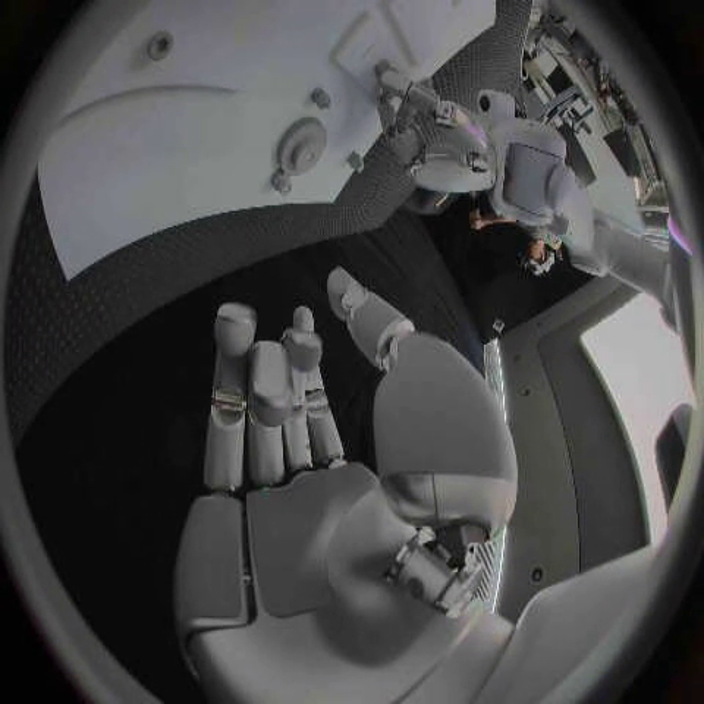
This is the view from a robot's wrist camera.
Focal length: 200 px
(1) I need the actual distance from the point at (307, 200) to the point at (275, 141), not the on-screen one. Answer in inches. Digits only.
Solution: 5.5
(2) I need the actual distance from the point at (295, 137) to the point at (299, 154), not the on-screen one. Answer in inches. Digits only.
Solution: 0.7
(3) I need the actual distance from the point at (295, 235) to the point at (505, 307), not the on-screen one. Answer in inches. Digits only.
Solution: 138.0
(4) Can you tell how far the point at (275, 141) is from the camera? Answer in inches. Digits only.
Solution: 5.9
